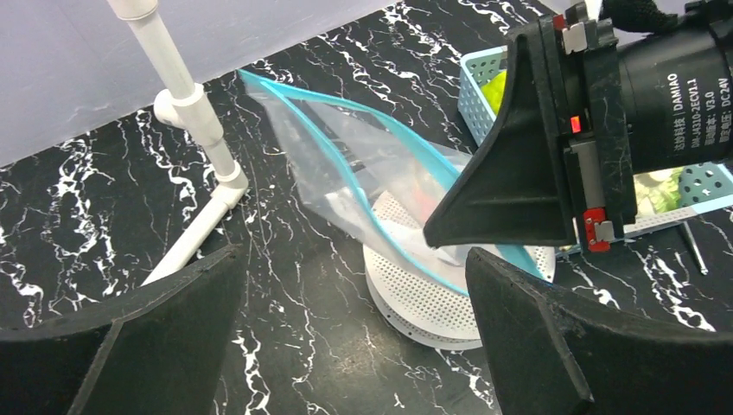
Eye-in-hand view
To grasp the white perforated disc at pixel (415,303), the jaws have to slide right.
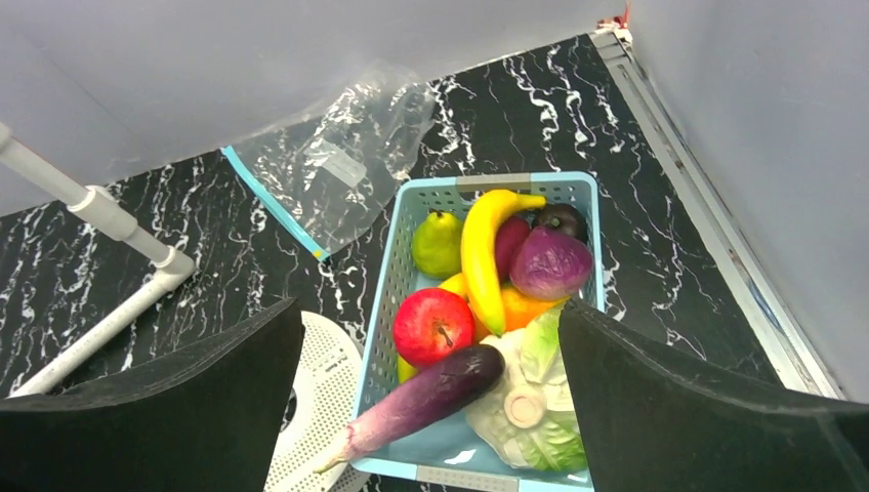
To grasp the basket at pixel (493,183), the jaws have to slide right.
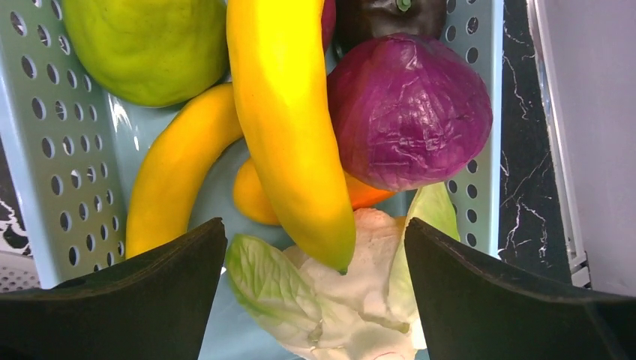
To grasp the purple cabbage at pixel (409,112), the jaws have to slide right.
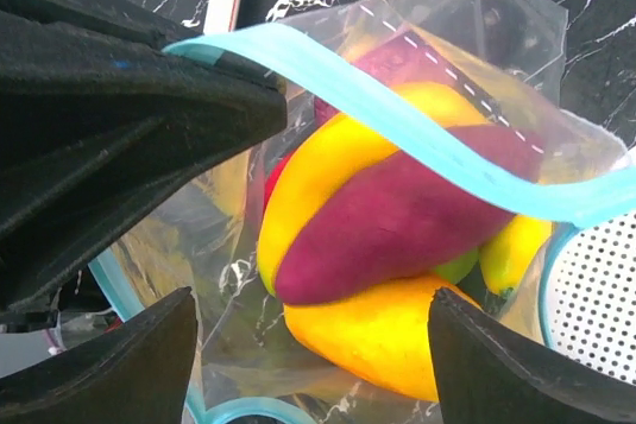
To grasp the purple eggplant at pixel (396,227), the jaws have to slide right.
